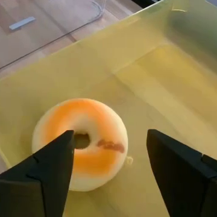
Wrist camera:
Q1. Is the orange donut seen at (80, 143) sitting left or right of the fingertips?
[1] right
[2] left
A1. 2

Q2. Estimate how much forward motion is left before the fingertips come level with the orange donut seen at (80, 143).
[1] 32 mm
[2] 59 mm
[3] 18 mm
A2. 2

